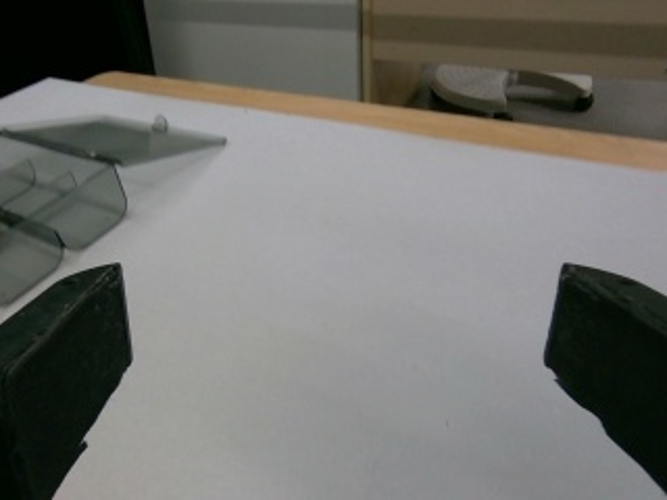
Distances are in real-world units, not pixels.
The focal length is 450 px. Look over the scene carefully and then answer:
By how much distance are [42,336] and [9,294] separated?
0.888 ft

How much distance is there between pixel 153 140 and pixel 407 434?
1.207 ft

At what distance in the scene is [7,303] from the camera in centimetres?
26.9

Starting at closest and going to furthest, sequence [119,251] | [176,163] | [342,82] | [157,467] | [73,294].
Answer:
[73,294], [157,467], [119,251], [176,163], [342,82]

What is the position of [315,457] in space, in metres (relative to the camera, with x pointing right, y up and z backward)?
(-0.008, -0.088, -0.192)

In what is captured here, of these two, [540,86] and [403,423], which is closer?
[403,423]

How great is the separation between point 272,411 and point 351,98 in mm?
1451

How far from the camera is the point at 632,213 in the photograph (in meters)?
0.312

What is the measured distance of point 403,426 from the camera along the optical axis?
20.3 cm

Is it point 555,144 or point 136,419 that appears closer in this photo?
point 136,419

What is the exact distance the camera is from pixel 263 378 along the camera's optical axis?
223mm

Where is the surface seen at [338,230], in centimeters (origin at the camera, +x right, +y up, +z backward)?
(0.3, 1.4, -31.3)

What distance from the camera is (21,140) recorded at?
362mm

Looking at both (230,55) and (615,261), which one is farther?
(230,55)

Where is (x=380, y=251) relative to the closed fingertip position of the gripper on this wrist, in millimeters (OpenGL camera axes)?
(30, 6, -182)

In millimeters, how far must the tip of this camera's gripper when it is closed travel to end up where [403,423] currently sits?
119

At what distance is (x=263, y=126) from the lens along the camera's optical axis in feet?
1.463

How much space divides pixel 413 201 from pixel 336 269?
0.091 metres

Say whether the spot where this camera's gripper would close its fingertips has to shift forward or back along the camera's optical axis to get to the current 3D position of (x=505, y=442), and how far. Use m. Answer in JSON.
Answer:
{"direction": "forward", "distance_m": 0.083}

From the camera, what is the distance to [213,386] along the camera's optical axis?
0.220 metres

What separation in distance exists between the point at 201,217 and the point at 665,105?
2.002 m

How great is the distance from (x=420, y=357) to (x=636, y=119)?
73.28 inches

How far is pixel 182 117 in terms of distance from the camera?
476mm

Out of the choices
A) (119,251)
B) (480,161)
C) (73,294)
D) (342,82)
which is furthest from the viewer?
(342,82)

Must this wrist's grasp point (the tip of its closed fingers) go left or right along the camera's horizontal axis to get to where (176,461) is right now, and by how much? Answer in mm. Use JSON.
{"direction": "left", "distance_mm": 68}

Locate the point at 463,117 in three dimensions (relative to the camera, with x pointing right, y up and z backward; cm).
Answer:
(13.1, 13.5, -47.4)

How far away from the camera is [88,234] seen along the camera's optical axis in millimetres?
311
